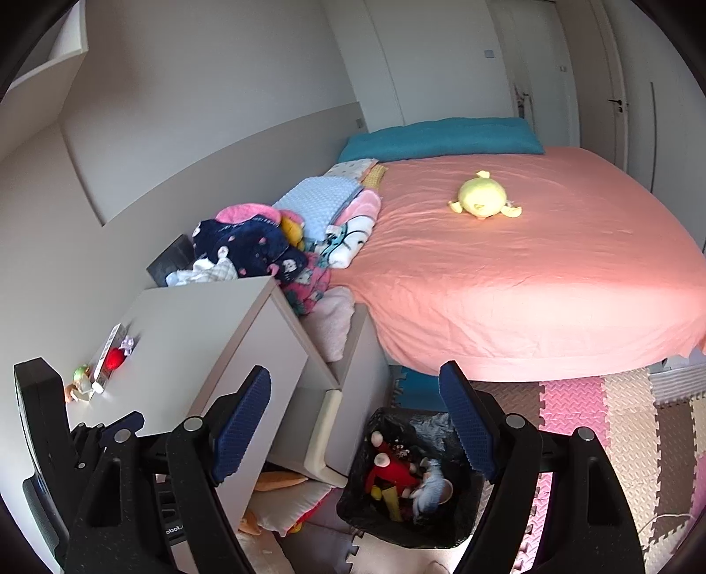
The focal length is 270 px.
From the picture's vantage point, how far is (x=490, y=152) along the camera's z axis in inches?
54.26

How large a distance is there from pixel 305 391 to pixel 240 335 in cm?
33.1

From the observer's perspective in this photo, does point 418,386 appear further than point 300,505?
Yes

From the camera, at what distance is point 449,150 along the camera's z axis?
4.805ft

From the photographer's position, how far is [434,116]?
2.159m

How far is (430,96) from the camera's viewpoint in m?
2.022

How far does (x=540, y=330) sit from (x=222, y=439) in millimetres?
813

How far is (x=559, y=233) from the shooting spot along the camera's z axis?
68.5cm

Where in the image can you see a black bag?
(459, 521)

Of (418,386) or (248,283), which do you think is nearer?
(248,283)

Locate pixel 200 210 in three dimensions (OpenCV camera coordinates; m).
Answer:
(-0.514, -0.293, 0.759)

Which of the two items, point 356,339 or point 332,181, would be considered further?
point 332,181

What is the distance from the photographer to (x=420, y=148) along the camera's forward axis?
4.946 feet

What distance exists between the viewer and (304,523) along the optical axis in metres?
0.684

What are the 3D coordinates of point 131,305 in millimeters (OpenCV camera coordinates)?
(-593, 18, 537)

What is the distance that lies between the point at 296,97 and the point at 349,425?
1688mm

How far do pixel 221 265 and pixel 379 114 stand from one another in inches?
98.16

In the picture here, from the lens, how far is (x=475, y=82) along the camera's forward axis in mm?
1798
